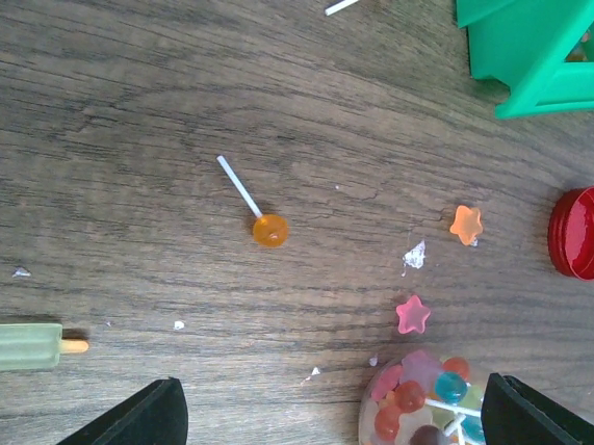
Because of the orange star at (466, 223), which side of the frame is the safe lane, left or right?
left

If the photo is revealed on screen with a downward wipe, which of the pink star at (412, 313) or the round red lid shows up first?
the round red lid

When packing items in order from the camera's right side to its left side, would the gripper be packed after the pink star at (412, 313)?
yes

Which has less clearance from the photo's top edge, the pink star at (412, 313) or the orange lollipop?
the orange lollipop

If the round red lid were picked up and set down right beside the orange lollipop, would it have moved mostly away from the camera or toward the camera?
toward the camera

Turning the image 90 degrees counterclockwise, in which half would the round red lid land, top or bottom?
top

